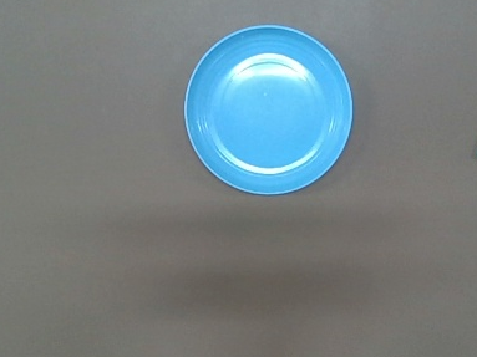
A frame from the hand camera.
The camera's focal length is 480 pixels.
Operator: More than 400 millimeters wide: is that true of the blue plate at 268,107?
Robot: no
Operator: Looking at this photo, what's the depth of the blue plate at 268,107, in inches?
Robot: 23.0 inches
